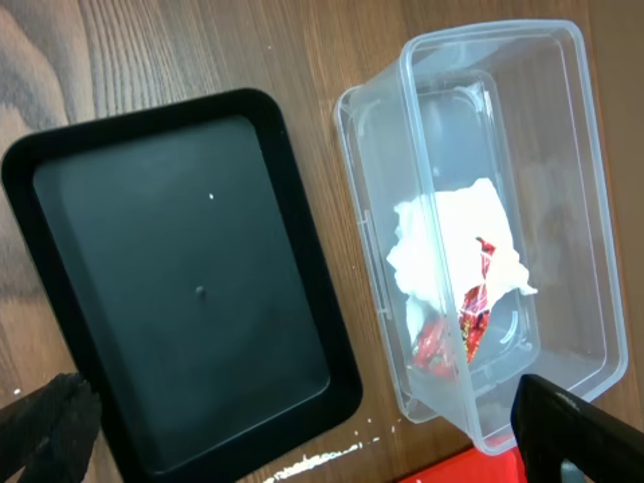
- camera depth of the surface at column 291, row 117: 37 centimetres
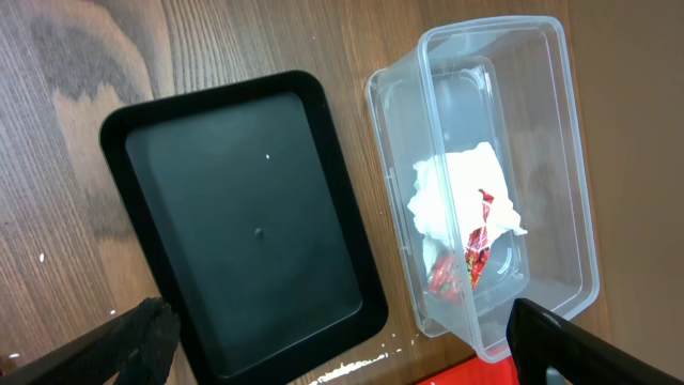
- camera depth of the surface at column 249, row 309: 34 centimetres
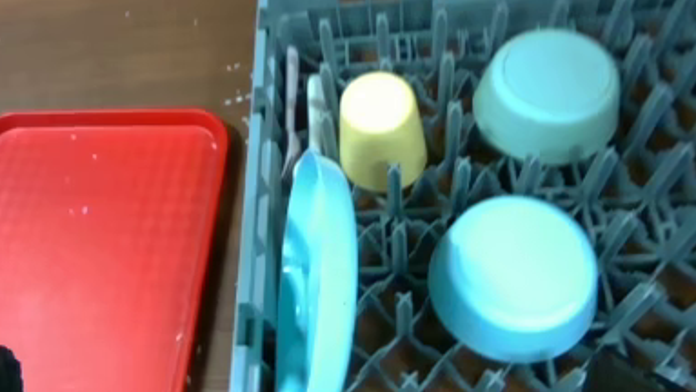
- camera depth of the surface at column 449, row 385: 45 centimetres
